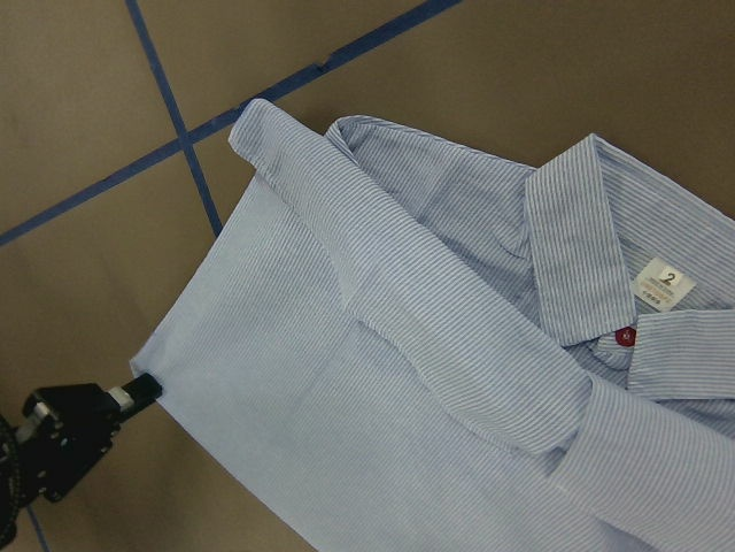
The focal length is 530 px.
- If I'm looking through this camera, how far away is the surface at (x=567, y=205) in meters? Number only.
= 0.29
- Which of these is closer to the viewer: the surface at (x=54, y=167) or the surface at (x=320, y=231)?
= surface at (x=320, y=231)
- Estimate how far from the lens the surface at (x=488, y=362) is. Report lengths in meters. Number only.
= 0.28
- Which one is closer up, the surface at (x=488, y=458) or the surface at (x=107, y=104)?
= surface at (x=488, y=458)
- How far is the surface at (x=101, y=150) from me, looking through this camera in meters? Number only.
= 0.43
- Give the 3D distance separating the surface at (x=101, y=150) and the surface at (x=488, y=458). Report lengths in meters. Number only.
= 0.38
